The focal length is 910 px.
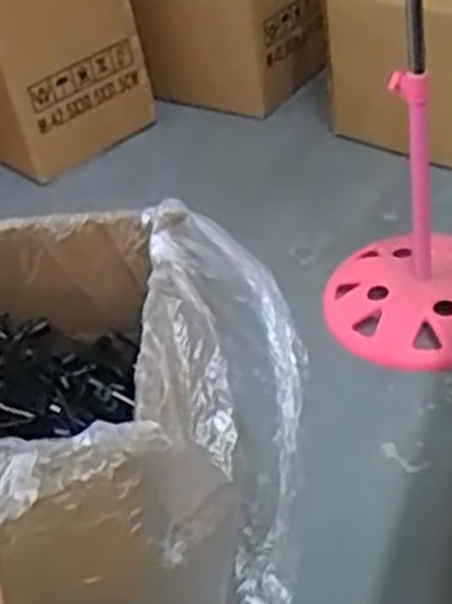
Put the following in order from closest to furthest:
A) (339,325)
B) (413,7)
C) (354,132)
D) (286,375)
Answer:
(286,375) < (413,7) < (339,325) < (354,132)

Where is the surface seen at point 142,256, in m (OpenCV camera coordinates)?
(-0.077, -0.043, 0.871)

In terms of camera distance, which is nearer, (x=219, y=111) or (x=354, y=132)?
(x=354, y=132)

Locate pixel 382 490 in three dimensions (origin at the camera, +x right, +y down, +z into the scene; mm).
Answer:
(195, 234, 1118)

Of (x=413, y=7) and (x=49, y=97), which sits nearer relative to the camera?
(x=413, y=7)

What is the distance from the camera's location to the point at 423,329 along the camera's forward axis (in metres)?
1.29

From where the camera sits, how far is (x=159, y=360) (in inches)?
27.13

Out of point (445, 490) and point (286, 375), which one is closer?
point (286, 375)

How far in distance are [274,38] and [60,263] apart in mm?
1159

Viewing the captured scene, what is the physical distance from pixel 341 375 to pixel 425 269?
25.1cm

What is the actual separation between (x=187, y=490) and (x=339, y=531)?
0.44 m

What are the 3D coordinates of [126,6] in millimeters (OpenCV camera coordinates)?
(-193, -581, 1812)

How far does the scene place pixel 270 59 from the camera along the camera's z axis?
1.94 m

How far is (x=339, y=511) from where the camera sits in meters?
1.08

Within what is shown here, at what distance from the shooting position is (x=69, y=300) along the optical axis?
927 millimetres

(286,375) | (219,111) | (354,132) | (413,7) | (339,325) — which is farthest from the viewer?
(219,111)

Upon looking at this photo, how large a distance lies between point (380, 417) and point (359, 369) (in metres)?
0.10

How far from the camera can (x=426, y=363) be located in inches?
50.12

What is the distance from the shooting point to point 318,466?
1153 millimetres

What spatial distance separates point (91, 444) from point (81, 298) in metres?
0.32

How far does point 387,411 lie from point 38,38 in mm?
1025

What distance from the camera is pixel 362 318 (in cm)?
134.5

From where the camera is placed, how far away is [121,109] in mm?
1861
